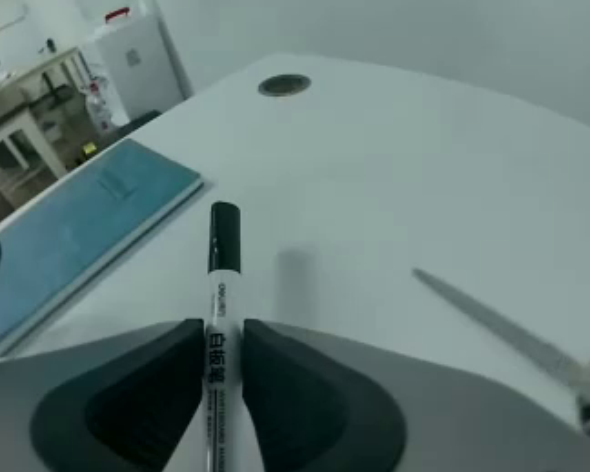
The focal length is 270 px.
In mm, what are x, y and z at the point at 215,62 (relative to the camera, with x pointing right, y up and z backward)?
(-254, 602, -807)

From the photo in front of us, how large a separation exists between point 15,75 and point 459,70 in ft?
10.380

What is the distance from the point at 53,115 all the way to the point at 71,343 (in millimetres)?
3994

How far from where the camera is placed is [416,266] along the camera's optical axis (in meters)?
0.164

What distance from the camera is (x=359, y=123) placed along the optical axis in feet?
0.837

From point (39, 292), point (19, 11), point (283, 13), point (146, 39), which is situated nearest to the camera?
point (39, 292)

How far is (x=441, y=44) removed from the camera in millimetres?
416

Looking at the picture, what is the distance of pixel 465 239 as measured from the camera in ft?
0.562

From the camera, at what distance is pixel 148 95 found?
94.2 centimetres

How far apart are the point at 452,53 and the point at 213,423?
1.953 feet

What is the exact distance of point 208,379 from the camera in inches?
4.22

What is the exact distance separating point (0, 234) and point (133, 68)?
98.8 centimetres

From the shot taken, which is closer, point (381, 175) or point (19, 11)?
point (381, 175)

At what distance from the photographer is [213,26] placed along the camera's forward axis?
0.686 m

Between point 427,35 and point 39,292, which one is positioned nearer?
point 39,292

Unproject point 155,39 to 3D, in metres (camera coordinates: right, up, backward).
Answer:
(-0.530, 0.790, -0.825)

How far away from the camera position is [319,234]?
0.599ft

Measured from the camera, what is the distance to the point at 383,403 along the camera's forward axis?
2.37 inches

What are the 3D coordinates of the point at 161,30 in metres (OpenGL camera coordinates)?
(-0.506, 0.828, -0.818)

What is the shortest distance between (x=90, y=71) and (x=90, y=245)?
1249 mm

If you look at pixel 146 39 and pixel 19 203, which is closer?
pixel 146 39

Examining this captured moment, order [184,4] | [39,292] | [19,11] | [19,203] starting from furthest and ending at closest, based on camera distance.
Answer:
[19,11], [19,203], [184,4], [39,292]

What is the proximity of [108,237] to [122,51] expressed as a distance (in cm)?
104.4
